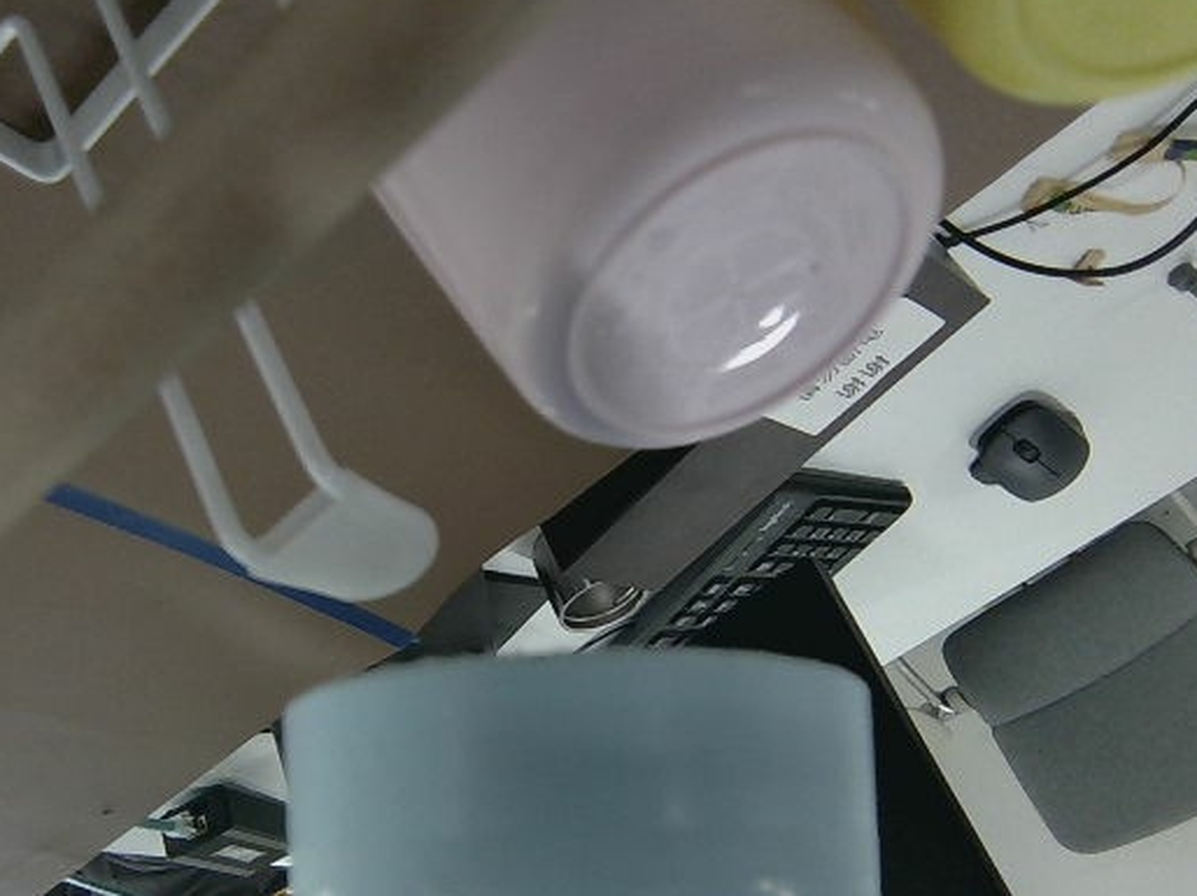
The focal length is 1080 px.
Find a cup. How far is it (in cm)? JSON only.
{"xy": [585, 876], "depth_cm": 10.0}
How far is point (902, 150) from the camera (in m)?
0.117
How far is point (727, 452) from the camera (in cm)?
52.2
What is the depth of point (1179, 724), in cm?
171.8
